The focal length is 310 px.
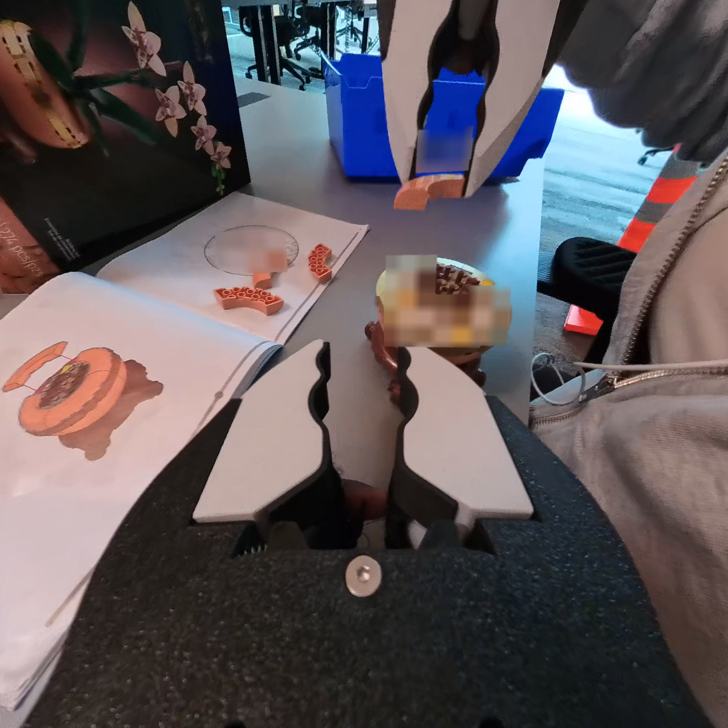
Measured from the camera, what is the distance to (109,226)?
0.267m

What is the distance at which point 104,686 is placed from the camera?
40 millimetres

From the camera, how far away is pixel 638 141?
3090mm

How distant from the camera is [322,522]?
160mm

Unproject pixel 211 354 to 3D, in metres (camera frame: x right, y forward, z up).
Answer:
(-0.102, 0.204, 0.006)

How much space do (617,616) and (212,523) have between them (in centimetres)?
7.2

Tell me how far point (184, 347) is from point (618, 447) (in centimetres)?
26.2

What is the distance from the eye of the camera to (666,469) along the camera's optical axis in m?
0.130

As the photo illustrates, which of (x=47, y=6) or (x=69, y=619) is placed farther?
(x=47, y=6)

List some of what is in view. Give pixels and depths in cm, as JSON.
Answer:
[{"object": "blue bin", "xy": [366, 130], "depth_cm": 37.1}]

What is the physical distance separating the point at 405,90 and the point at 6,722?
1.006 feet

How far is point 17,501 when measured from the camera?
0.152 meters

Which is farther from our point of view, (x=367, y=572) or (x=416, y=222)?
(x=416, y=222)

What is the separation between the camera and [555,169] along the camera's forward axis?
8.035 ft

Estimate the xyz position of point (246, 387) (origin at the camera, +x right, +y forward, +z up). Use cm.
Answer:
(-7.8, 20.2, -1.6)

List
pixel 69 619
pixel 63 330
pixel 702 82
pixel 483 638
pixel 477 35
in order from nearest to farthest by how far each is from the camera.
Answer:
pixel 483 638 < pixel 69 619 < pixel 477 35 < pixel 63 330 < pixel 702 82

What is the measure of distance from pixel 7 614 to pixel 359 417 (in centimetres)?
17.7

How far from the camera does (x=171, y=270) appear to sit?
10.62 inches
